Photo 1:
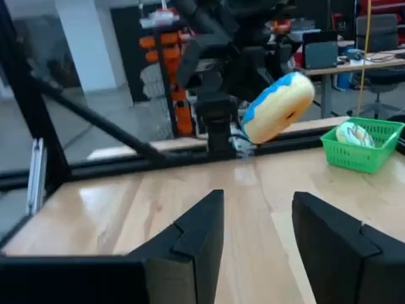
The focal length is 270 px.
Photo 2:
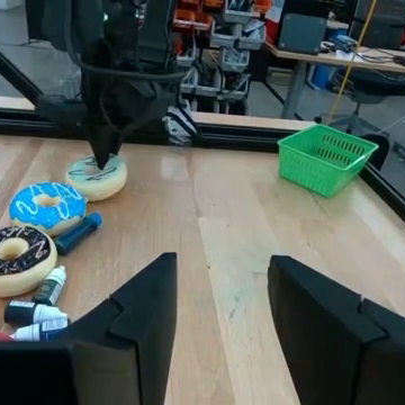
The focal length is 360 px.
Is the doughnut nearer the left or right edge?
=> Left
